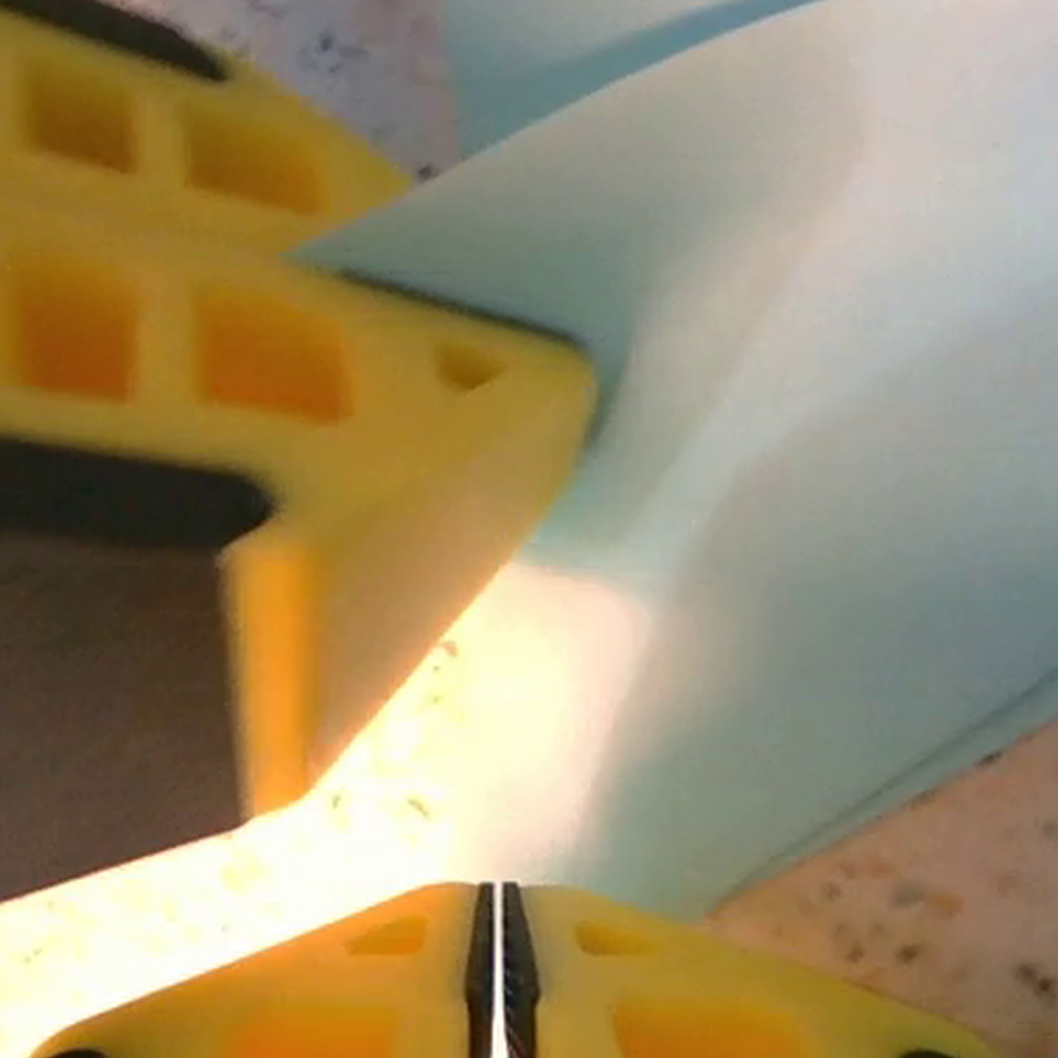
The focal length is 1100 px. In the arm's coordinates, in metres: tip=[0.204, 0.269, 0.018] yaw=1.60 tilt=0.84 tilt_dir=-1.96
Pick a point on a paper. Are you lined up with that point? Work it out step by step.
Paper: pixel (961, 275)
Spot straight below the gripper: (595, 888)
Offset right in the image ≈ 0.032 m
Offset up in the image ≈ 0.053 m
Image right, in the arm's axes = (cos(yaw), sin(yaw)) = (cos(1.60), sin(1.60)) = (-0.029, 1.000)
Image up, in the arm's axes = (-sin(yaw), cos(yaw)) = (-1.000, -0.029)
Move = offset right · image right + offset up · image up = 0.032 · (-0.029, 1.000) + 0.053 · (-1.000, -0.029) = (-0.054, 0.030) m
Target = tip + move = (0.204, 0.269) + (-0.054, 0.030) = (0.150, 0.299) m
Length of the move = √((-0.054)² + 0.030²) = 0.062 m
Lined up (within 0.02 m)? 0.062 ≥ 0.02, so no
